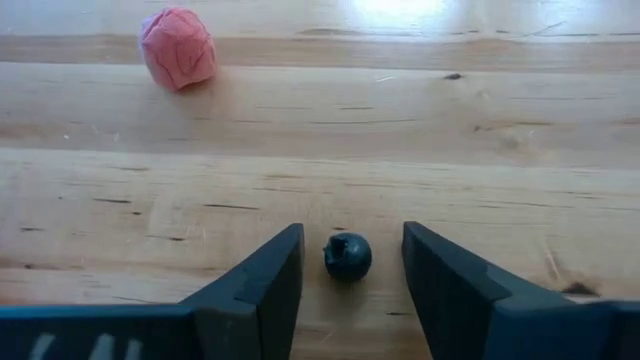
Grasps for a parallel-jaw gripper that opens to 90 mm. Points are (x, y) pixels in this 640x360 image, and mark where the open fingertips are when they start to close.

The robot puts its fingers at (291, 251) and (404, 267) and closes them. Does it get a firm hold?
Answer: Yes

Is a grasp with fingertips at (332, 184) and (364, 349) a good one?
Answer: Yes

